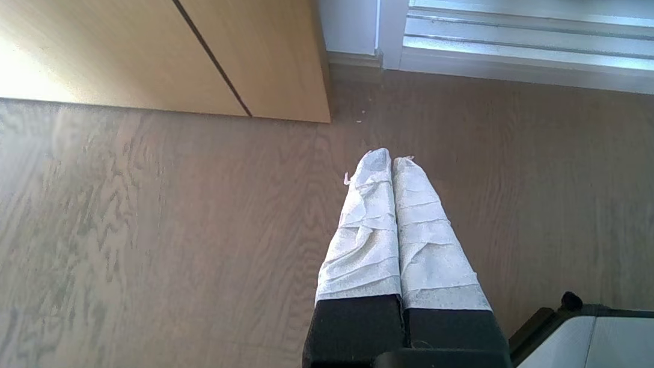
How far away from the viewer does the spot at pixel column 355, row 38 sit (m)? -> About 0.719 m
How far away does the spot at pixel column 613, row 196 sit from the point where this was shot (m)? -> About 0.728 m
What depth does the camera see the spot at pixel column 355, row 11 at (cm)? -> About 64.4 cm
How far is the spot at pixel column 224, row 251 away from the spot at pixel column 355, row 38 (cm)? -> About 46.6 cm
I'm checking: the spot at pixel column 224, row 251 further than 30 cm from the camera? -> Yes
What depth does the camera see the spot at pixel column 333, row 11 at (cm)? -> About 65.1 cm
